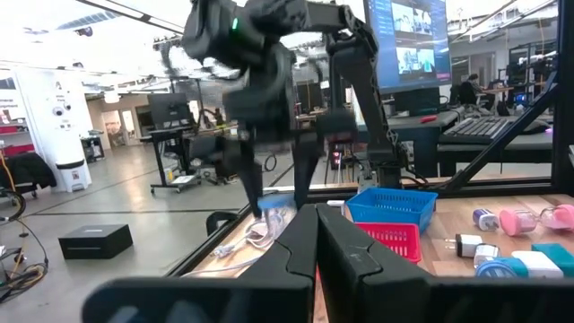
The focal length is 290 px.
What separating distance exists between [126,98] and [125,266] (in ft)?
12.061

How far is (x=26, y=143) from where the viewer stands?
462.5 cm

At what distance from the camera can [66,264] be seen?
2.482 m

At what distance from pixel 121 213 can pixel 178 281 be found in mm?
4161

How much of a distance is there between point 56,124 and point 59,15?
172.2 cm

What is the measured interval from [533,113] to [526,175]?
18.4 cm

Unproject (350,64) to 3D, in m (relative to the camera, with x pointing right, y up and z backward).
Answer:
(0.118, 0.195, -0.566)

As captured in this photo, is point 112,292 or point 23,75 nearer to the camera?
point 112,292

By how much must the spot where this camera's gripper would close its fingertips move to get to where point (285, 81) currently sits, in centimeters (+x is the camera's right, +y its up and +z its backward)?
(-1.4, 10.7, -19.7)

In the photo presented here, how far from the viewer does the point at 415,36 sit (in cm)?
115.0

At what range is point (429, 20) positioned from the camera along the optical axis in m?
1.229

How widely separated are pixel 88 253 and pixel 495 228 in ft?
9.978

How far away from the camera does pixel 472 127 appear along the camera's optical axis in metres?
1.012

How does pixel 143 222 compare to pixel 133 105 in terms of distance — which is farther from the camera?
pixel 133 105

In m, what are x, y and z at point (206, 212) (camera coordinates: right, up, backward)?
(-0.940, -0.543, -3.290)

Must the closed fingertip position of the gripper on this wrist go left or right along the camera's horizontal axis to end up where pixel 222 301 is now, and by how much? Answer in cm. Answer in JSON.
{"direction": "left", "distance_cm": 1.8}

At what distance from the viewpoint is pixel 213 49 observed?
0.904 feet

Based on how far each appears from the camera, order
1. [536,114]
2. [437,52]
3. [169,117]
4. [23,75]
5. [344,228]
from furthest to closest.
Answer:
[23,75], [169,117], [437,52], [536,114], [344,228]

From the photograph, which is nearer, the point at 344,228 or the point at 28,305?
the point at 344,228

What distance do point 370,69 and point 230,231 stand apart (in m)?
0.454

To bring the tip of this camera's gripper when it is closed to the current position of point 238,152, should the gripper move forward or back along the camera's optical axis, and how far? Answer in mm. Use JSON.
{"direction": "forward", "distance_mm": 203}

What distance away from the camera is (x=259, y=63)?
31.1 cm

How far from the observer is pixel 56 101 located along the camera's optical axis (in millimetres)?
4564

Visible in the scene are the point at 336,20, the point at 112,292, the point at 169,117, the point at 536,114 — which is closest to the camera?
the point at 112,292

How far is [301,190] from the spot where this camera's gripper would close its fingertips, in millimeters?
194

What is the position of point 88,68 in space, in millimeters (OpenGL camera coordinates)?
(-3281, 1559, -4684)

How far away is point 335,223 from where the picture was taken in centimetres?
8.5
